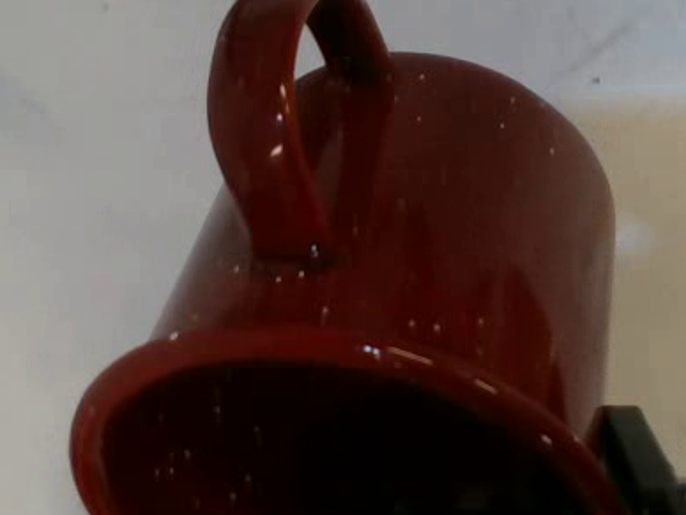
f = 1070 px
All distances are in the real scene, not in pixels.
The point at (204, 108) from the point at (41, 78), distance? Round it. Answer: 5 cm
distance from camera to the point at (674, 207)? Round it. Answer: 29 cm
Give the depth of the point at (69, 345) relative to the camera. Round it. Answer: 35 cm
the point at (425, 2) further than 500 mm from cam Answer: no
